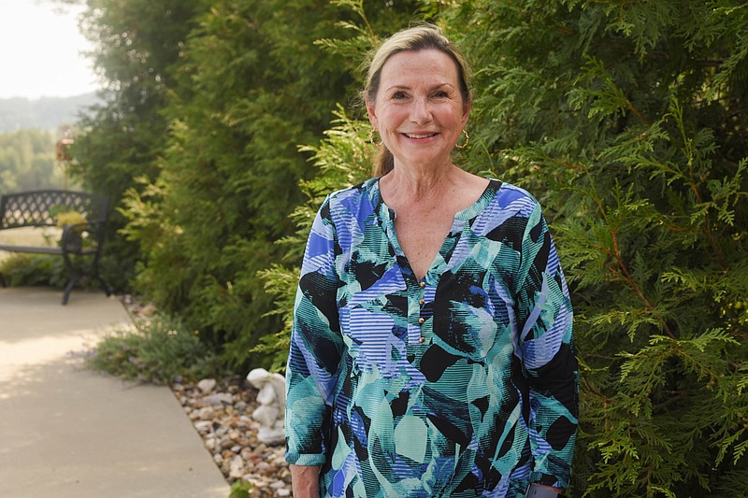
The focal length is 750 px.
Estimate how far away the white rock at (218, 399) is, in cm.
561.3
